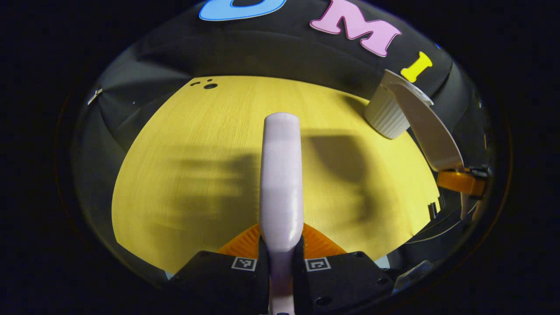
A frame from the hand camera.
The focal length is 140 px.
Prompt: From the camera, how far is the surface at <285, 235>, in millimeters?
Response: 97 millimeters.

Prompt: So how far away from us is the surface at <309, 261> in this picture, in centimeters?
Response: 6.5 centimeters.

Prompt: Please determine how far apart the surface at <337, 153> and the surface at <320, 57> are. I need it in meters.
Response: 0.435 meters.

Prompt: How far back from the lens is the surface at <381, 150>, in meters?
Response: 0.329 meters.

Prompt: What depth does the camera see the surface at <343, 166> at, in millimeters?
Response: 271 millimeters.

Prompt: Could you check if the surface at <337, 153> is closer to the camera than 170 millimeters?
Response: No.

